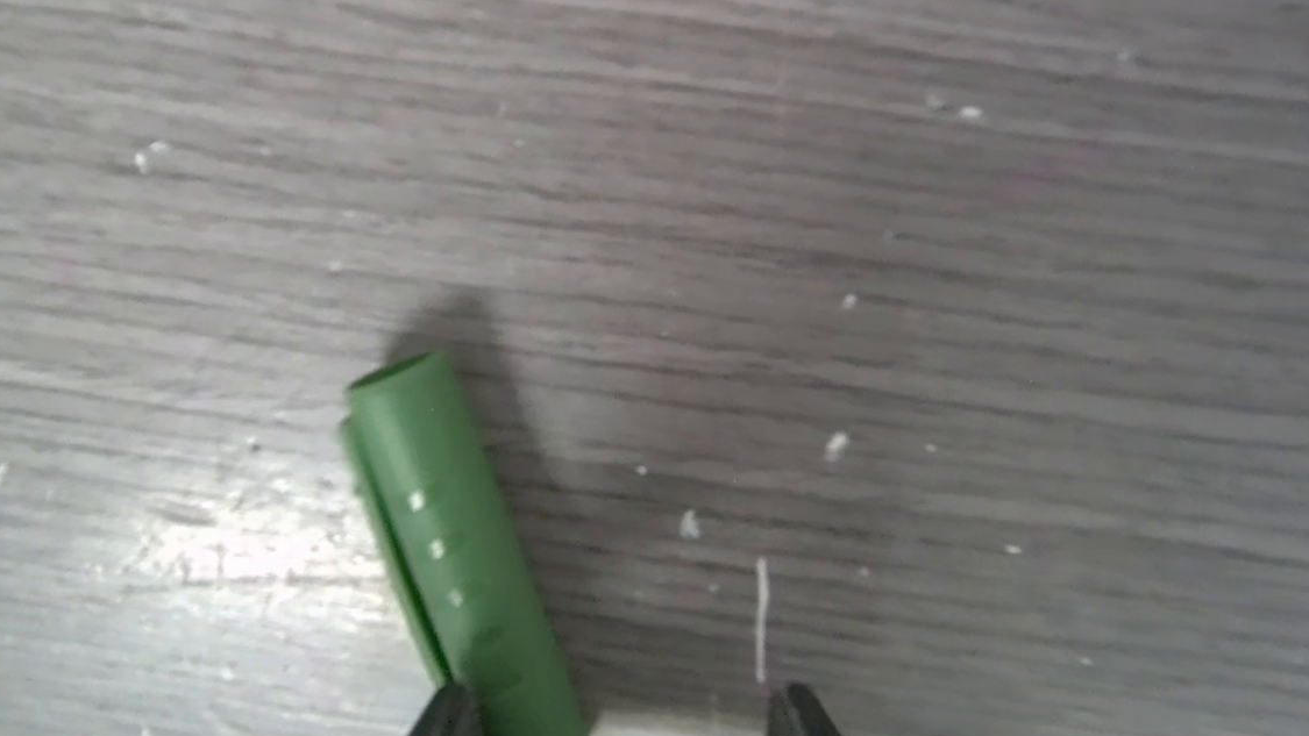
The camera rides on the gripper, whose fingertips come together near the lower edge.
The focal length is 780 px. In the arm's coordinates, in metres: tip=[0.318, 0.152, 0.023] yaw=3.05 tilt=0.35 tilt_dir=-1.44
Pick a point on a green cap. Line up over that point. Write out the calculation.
Green cap: pixel (433, 498)
Where the gripper would land: (648, 667)
Error right in the image ≈ -0.024 m
Error up in the image ≈ 0.026 m
Image right, in the arm's axes = (cos(yaw), sin(yaw)) = (cos(3.05), sin(3.05)) = (-0.996, 0.091)
Image up, in the arm's axes = (-sin(yaw), cos(yaw)) = (-0.091, -0.996)
Move = error right × image right + error up × image up = -0.024 × (-0.996, 0.091) + 0.026 × (-0.091, -0.996) = (0.022, -0.028) m
New position = tip + move = (0.318, 0.152) + (0.022, -0.028) = (0.340, 0.124) m
Length of the move = √(0.022² + (-0.028)²) = 0.036 m
Lined up before the move (within 0.02 m)? 0.036 ≥ 0.02, so no
